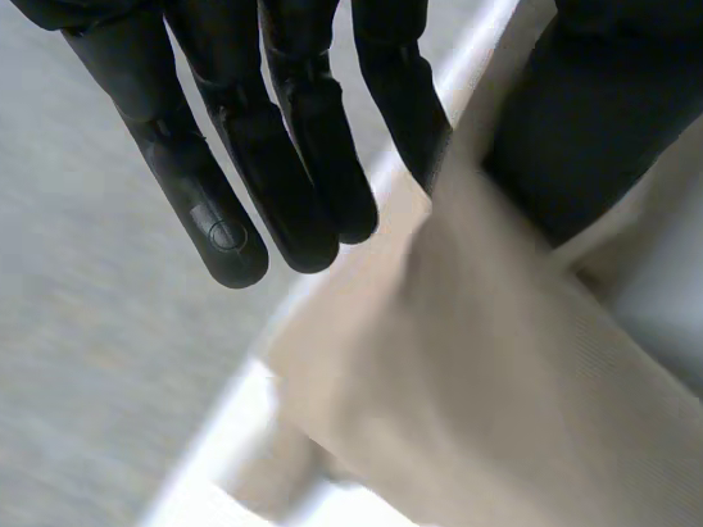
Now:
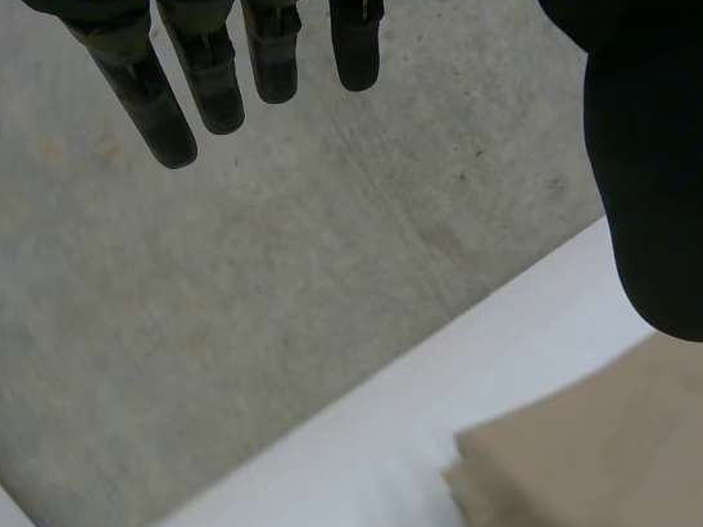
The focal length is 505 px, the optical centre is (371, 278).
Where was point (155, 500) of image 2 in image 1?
[132, 498]
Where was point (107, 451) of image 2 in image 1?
[65, 476]
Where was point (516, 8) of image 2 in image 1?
out of view
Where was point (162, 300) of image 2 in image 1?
[53, 320]
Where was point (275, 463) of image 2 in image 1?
[223, 417]
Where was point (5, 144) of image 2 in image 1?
out of view
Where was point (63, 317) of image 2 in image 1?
out of view
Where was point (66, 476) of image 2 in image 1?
[35, 514]
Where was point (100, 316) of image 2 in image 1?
out of view
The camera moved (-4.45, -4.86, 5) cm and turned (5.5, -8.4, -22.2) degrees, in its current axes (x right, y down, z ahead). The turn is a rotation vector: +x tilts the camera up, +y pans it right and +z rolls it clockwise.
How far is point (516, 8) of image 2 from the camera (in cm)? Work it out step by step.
In image 1: out of view, so can't triangulate
Estimated depth ≈ 65.5 cm
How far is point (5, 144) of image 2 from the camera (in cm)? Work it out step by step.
In image 1: out of view, so can't triangulate
Estimated depth ≈ 55.6 cm
